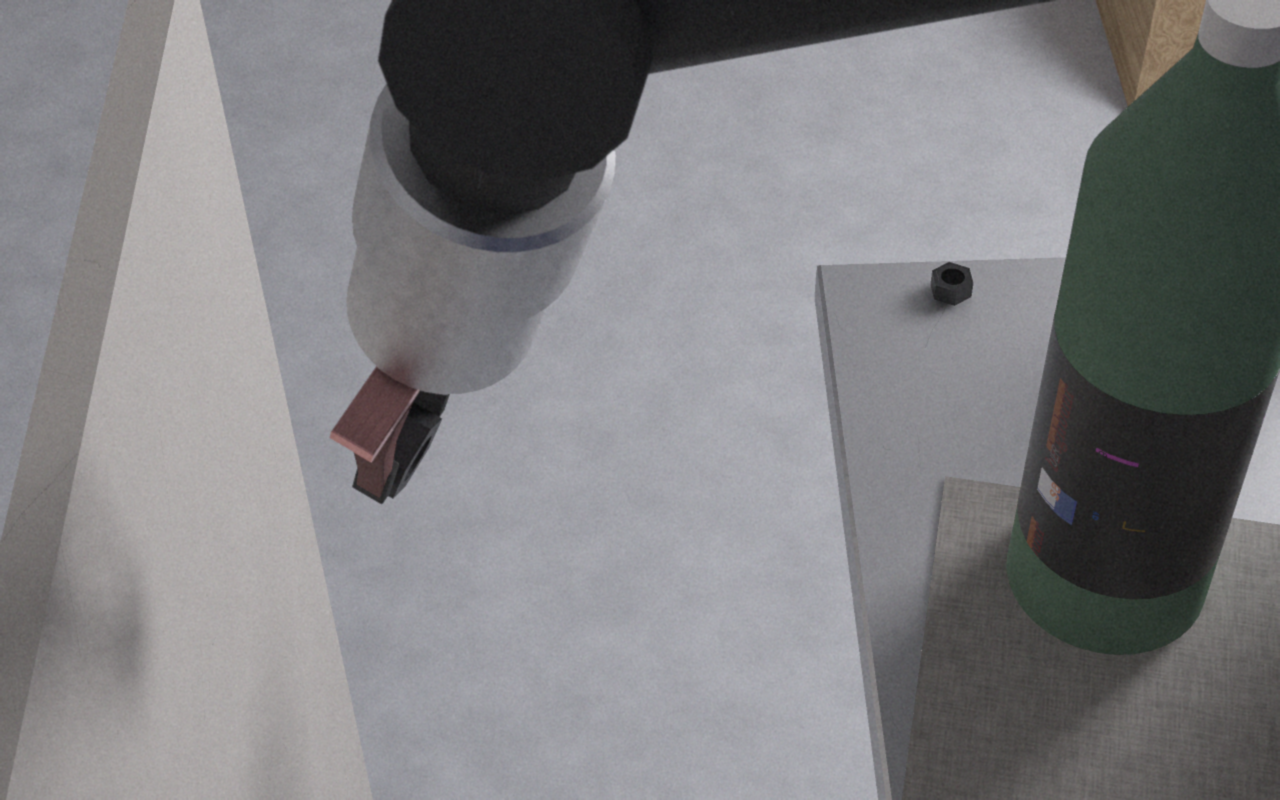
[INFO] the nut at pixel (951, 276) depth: 1016 millimetres
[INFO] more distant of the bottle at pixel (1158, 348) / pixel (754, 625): Pixel (754, 625)
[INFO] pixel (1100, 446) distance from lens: 774 millimetres
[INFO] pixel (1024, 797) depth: 814 millimetres
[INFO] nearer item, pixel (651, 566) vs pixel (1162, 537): Pixel (1162, 537)
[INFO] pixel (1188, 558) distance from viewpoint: 816 millimetres
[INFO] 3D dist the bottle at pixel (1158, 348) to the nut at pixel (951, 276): 297 millimetres
